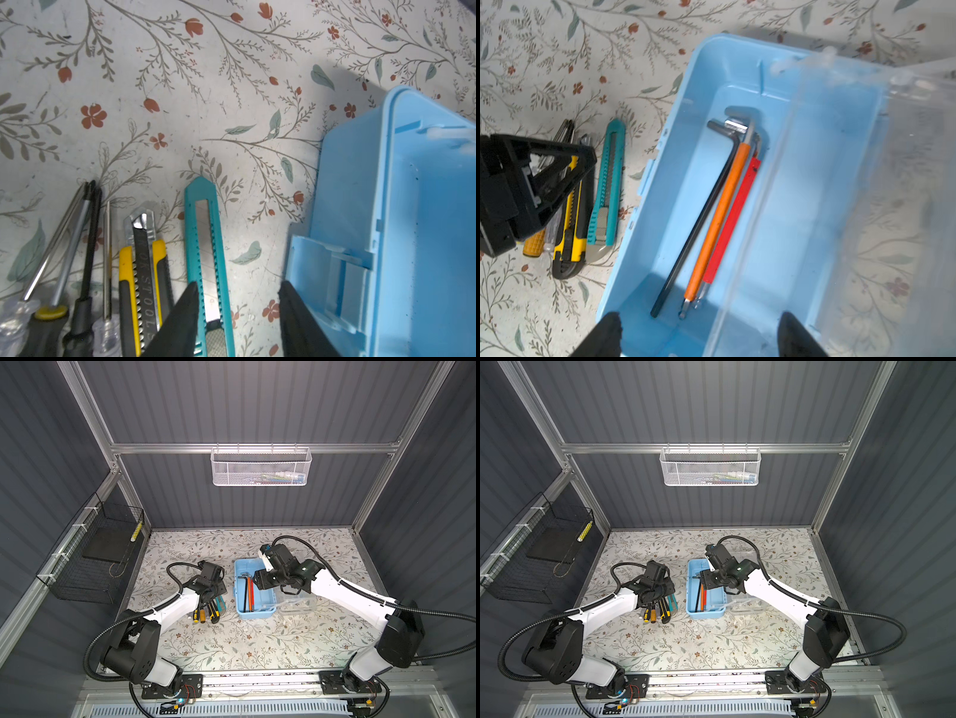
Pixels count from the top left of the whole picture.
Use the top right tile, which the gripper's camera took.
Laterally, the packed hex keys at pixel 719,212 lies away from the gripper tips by 2 centimetres right.
